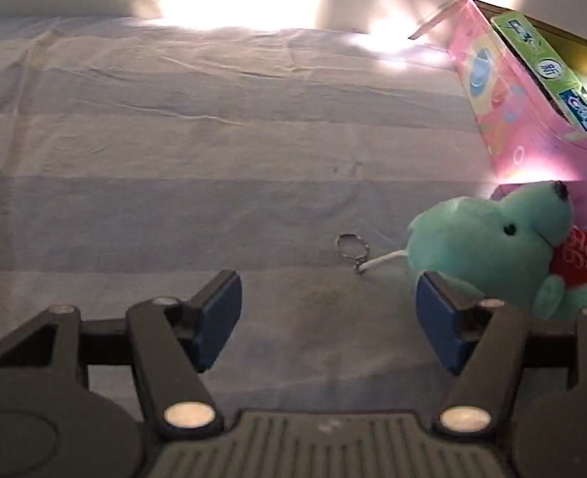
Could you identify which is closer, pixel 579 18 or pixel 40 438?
pixel 40 438

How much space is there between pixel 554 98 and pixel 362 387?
250mm

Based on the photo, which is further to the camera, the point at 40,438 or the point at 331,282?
the point at 331,282

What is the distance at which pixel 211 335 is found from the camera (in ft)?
0.362

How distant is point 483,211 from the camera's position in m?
0.180

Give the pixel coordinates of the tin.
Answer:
(557, 158)

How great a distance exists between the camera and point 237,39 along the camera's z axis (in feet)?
1.198

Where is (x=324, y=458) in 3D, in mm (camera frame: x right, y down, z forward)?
(4, 29, 57)

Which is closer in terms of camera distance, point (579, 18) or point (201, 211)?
point (201, 211)

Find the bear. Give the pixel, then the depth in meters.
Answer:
[495, 251], 0.169 meters

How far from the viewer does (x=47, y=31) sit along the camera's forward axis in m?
0.313

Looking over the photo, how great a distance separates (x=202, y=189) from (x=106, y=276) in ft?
0.231

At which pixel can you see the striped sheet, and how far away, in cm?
(87,145), 23.5 cm

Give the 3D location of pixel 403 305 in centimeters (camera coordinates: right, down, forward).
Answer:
(4.9, 3.1, 20.7)

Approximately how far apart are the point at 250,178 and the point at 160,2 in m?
0.239

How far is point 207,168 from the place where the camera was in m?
0.243

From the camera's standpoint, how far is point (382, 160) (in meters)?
0.281

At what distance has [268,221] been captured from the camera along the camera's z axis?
226 mm

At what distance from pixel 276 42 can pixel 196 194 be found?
210 millimetres

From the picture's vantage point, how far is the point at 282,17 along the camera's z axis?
411 mm
